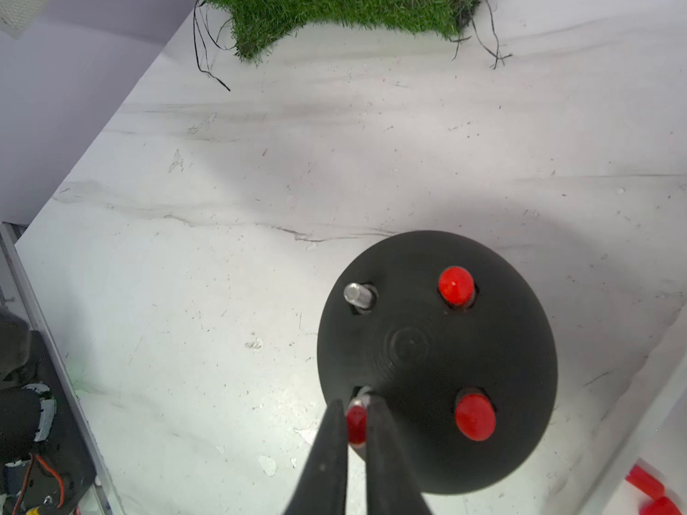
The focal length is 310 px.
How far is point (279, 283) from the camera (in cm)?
28.1
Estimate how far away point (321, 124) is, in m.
0.316
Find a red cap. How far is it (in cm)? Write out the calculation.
Pixel: (476, 417)
Edge pixels: (456, 424), (493, 410)
Size in pixels = sqrt((493 - 456)^2 + (424 - 410)^2) = 40 px
Physical size ≈ 1.2 cm
Depth = focal length * physical size / size in pixels = 310 * 1.2 / 40 = 9.3 cm
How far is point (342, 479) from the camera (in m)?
0.068
